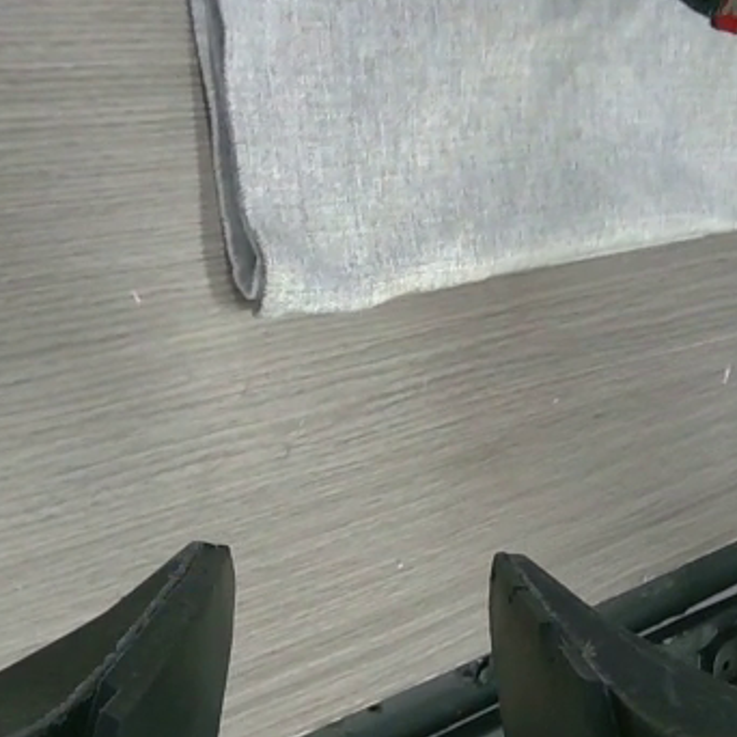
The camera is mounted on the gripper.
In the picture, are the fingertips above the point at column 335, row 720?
Yes.
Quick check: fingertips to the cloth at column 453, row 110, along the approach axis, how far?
182 millimeters.
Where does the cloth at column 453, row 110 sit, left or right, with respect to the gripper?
Right.
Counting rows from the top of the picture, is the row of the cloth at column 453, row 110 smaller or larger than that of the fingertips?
Smaller.
